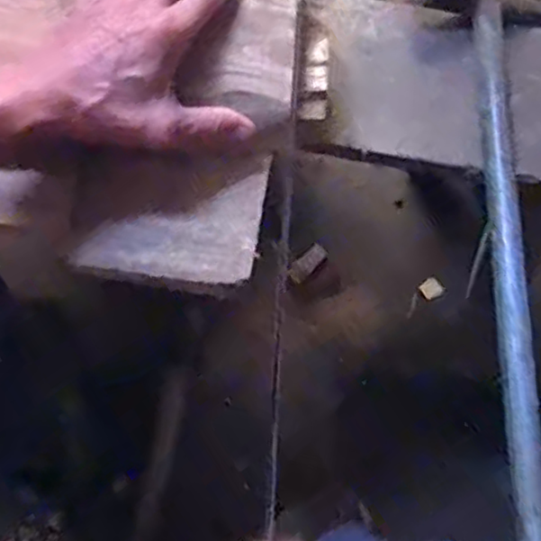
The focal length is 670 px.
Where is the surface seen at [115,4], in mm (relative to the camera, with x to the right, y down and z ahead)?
(-97, -167, 402)

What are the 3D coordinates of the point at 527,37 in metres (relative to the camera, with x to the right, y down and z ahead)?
(0.203, -0.185, 0.519)

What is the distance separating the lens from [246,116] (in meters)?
0.429

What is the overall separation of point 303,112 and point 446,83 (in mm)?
136

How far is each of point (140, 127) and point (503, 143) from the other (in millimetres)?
269

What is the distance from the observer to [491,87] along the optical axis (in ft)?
1.641

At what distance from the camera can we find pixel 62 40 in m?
0.409

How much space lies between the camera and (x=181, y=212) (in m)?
0.456

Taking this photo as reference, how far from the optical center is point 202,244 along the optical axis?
44.8 cm

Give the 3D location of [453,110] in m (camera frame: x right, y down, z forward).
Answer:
(0.138, -0.122, 0.501)

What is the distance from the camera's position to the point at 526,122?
0.510 m

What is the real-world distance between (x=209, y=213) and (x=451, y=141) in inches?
7.50

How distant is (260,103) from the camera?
432 mm

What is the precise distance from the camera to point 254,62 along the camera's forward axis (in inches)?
17.12

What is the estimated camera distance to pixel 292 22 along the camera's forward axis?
0.445m

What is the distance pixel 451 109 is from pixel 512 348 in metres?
0.180

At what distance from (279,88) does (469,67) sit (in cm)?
16.9
